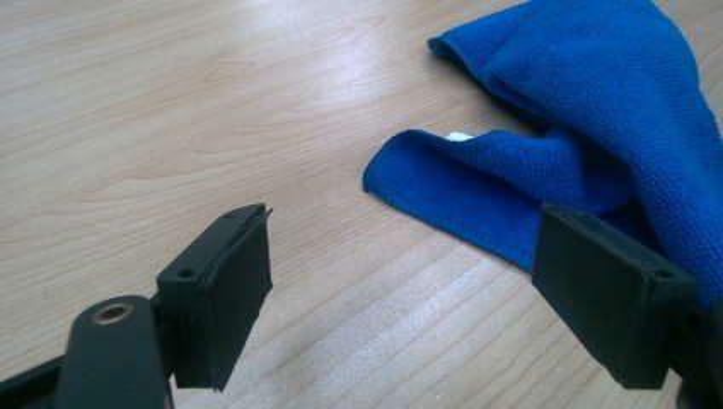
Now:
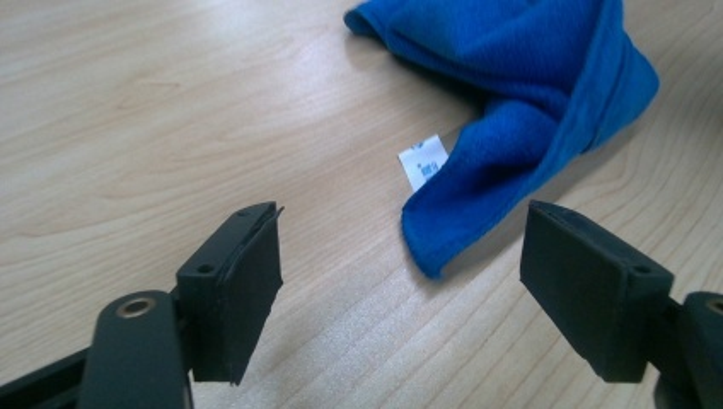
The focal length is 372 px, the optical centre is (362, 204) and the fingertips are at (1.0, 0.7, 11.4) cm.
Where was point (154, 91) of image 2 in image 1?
[234, 67]
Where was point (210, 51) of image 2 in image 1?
[281, 36]
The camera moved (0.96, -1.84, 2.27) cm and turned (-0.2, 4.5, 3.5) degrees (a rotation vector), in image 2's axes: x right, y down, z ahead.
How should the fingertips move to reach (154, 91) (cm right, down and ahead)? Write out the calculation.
Same point in image 1: (234, 67)
Lens distortion: small
Without the rotation = (234, 67) rotated by (0.2, -4.5, -3.5) degrees = (192, 70)
Shift in x = 192 - 154 = 38 px
Pixels from centre = 192 - 362 = -170 px
Depth = (focal length × move right - pixels from centre × move ahead) / shift = (372 × 0.96 - (-170) × 2.27) / 38 = (357.12 - (-385.9)) / 38 = 743.02 / 38 = 19.6 cm
Right of the camera ≈ -11.1 cm
Down from the camera ≈ -6.1 cm
From the fingertips = (right, down, depth) - fingertips = (-11.1, -6.1, 19.6) - (1.0, 0.7, 11.4) = (-12.1, -6.8, 8.2) cm
Between the fingers? no
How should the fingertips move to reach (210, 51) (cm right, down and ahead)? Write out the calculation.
Same point in image 1: (281, 36)
Lens distortion: small
Without the rotation = (281, 36) rotated by (0.2, -4.5, -3.5) degrees = (239, 37)
Shift in x = 239 - 210 = 29 px
Pixels from centre = 239 - 362 = -123 px
Depth = (focal length × move right - pixels from centre × move ahead) / shift = (372 × 0.96 - (-123) × 2.27) / 29 = (357.12 - (-279.21)) / 29 = 636.33 / 29 = 21.9 cm
Right of the camera = (x - centre x) × depth / focal length = (210 - 362) × 21.9 / 372 = -8.9 cm
Down from the camera = (y - centre y) × depth / focal length = (51 - 204) × 21.9 / 372 = -9.0 cm
From the fingertips = (right, down, depth) - fingertips = (-8.9, -9.0, 21.9) - (1.0, 0.7, 11.4) = (-9.9, -9.7, 10.5) cm
Between the fingers? no
